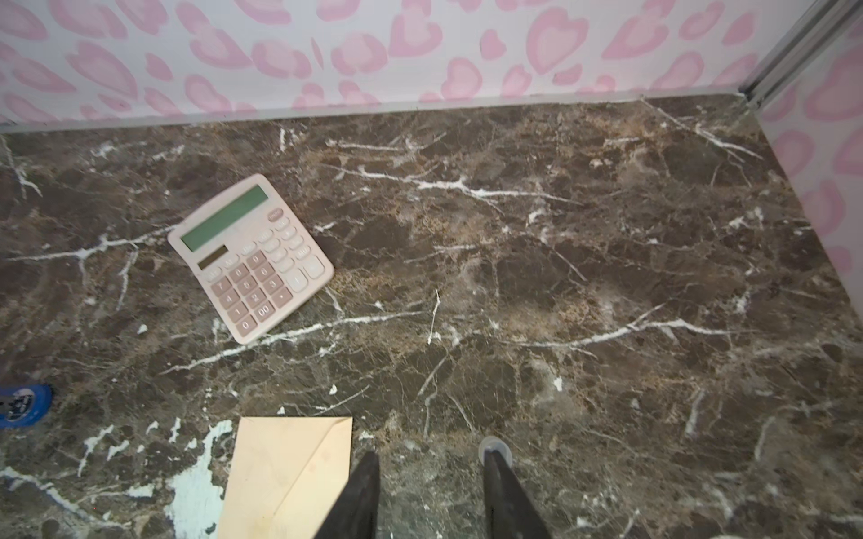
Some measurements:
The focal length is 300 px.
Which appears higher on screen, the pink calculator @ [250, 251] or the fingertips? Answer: The pink calculator @ [250, 251]
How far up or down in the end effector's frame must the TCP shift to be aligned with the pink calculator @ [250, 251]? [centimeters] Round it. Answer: Down: 4 cm
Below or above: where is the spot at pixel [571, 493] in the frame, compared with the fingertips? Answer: Below
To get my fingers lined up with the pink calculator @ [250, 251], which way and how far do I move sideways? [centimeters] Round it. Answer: Left: 19 cm
